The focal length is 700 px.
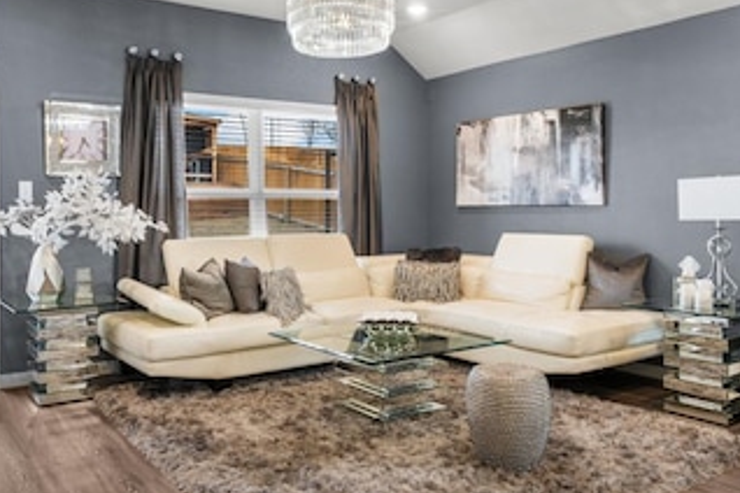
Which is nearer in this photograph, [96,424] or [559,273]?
[96,424]

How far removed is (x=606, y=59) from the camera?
531 centimetres

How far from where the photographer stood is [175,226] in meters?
5.26

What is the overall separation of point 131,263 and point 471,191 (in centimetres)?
303

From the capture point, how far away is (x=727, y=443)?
371cm

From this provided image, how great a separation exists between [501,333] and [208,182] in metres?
2.60

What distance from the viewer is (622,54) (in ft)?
17.1

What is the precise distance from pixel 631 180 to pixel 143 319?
11.8ft

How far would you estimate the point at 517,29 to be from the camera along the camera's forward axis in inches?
221

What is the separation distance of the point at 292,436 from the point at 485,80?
385 centimetres

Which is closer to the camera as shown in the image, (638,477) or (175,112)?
(638,477)

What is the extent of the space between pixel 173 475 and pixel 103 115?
9.42 ft

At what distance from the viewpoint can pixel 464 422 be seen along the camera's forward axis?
154 inches

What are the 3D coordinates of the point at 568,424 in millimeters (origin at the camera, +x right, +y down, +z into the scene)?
(1079, 963, 3940)

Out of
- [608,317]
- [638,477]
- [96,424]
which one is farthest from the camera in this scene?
[608,317]

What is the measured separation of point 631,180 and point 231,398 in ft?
10.6

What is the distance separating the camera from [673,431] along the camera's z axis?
3855 millimetres

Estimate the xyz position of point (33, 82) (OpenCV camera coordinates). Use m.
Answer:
(-2.31, -1.13, 4.65)

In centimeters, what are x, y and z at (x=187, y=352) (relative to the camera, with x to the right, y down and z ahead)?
(-112, 64, 429)

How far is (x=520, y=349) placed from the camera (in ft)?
15.4

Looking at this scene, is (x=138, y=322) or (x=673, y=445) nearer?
(x=673, y=445)

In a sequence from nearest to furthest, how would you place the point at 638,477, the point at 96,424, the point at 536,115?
the point at 638,477, the point at 96,424, the point at 536,115

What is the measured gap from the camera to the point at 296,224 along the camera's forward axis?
20.1 ft
